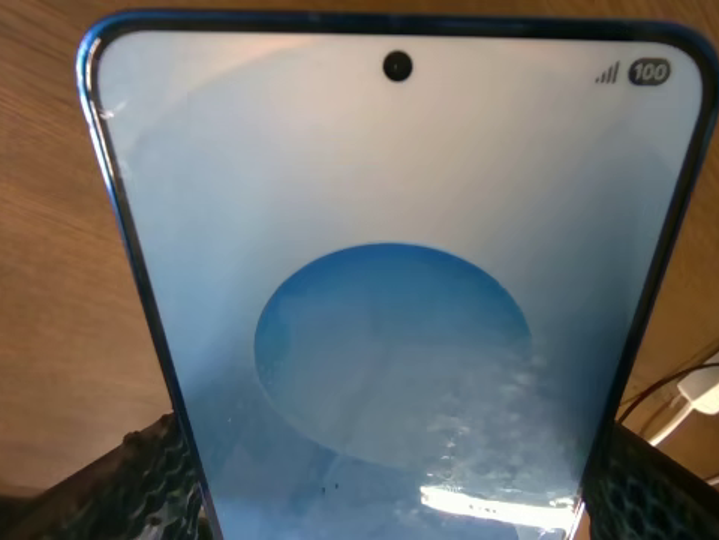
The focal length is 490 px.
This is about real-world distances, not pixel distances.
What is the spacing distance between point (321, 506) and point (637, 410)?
0.499 m

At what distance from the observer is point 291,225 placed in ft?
0.225

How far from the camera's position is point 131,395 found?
1.133 feet

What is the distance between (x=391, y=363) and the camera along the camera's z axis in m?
0.079

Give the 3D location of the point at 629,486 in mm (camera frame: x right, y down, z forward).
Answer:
(47, 37, 79)

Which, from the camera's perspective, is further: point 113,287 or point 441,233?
point 113,287

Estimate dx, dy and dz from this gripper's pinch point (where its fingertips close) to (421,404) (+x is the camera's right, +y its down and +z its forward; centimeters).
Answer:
(0.3, -1.1, -1.2)

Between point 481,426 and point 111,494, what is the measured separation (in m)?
0.059

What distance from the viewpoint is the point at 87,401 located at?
1.123 feet

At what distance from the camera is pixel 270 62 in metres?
0.059

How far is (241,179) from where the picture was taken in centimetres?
6.6

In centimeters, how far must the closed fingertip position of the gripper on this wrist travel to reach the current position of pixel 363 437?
1.1

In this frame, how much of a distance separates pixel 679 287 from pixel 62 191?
438 mm

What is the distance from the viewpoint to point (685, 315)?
0.406 metres

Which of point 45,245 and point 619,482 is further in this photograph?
point 45,245

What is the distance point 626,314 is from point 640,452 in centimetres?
2.6

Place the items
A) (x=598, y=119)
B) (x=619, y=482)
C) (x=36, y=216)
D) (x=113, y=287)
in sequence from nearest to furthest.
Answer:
(x=598, y=119)
(x=619, y=482)
(x=36, y=216)
(x=113, y=287)

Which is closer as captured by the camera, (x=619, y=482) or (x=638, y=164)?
(x=638, y=164)

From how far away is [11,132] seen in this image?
237 mm

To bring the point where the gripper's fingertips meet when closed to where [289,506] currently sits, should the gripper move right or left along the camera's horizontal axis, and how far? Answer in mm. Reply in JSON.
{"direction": "left", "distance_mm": 21}

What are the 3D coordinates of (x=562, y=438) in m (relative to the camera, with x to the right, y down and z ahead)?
(0.036, 0.030, 0.084)

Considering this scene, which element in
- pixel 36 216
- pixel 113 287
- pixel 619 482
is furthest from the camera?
pixel 113 287

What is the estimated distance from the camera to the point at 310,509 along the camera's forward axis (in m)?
0.097

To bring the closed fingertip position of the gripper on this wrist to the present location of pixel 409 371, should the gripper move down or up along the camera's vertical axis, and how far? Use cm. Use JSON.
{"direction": "up", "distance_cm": 1.7}

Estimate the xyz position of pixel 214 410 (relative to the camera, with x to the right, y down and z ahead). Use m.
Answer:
(-0.024, 0.024, 0.085)

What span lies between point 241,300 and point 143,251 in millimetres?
15
